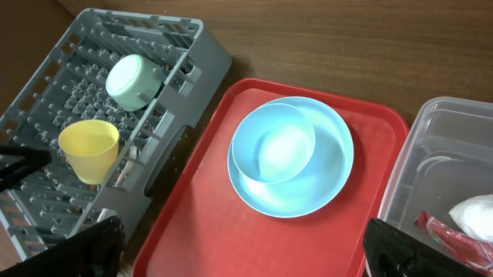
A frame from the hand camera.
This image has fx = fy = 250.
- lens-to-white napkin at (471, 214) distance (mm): 245
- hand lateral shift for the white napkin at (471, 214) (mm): right by 224
